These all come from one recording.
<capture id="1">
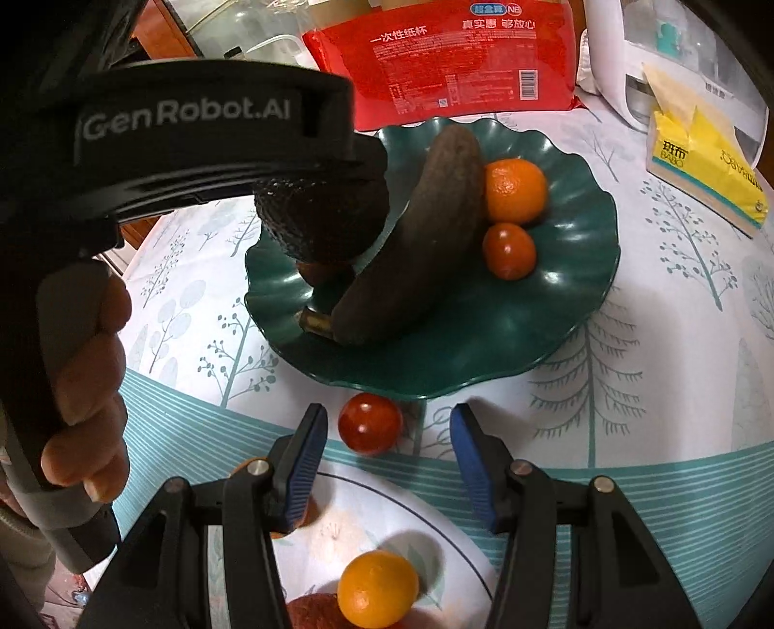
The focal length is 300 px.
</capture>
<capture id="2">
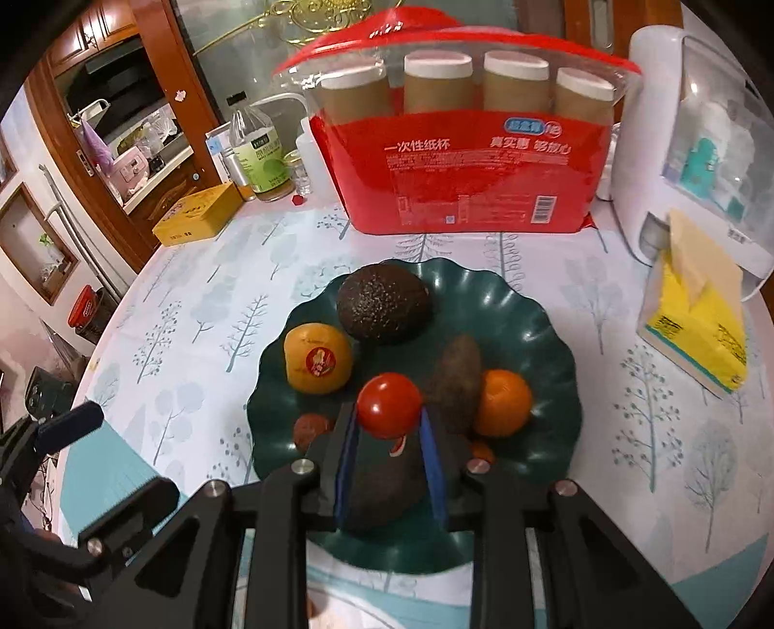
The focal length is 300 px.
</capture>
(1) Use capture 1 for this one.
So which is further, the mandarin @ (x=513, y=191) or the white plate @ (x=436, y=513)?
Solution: mandarin
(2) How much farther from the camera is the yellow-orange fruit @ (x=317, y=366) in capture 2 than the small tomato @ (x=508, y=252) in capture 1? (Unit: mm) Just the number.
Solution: 61
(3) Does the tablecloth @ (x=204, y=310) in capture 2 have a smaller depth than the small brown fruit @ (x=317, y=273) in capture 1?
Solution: no
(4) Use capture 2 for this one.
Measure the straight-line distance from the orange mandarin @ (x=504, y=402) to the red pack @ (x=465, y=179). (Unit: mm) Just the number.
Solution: 195
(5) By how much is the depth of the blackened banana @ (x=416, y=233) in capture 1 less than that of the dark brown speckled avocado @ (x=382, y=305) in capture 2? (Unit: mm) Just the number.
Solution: 80
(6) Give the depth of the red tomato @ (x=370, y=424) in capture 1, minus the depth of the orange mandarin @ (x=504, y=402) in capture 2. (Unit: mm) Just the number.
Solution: -50
